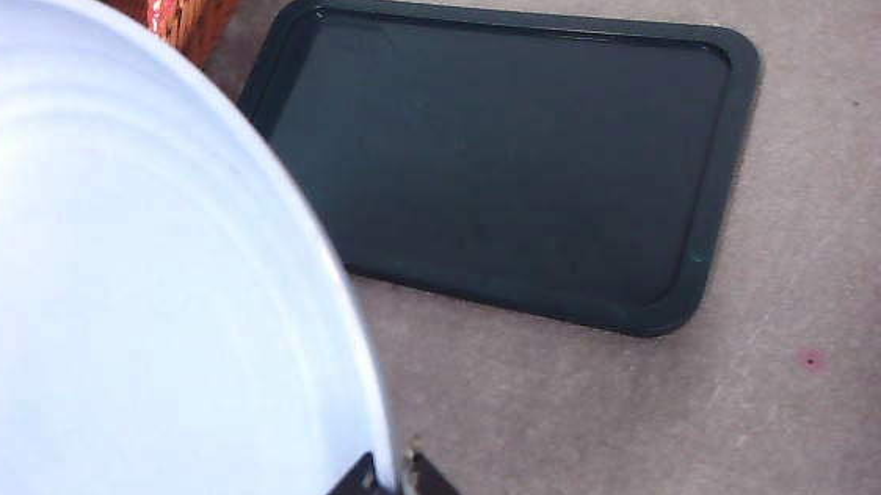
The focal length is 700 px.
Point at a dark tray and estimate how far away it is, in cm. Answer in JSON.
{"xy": [530, 163], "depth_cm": 35.1}
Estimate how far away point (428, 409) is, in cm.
32.9
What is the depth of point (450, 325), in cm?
34.0
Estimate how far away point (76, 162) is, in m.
0.16
